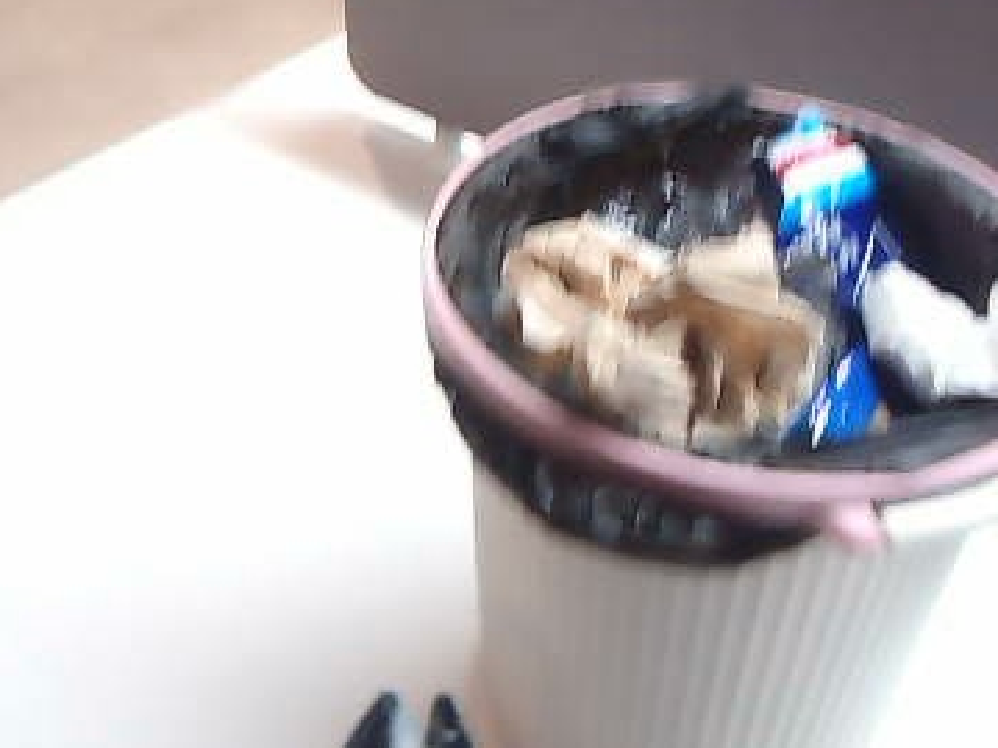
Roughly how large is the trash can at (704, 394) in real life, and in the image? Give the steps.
True size ≈ 31.6 cm
Edges: (495, 707), (889, 120)
Size in pixels = √((889 - 495)² + (707 - 120)²) = 707 px
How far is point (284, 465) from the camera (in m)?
0.732
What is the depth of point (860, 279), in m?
0.518
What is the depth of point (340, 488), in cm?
71.9
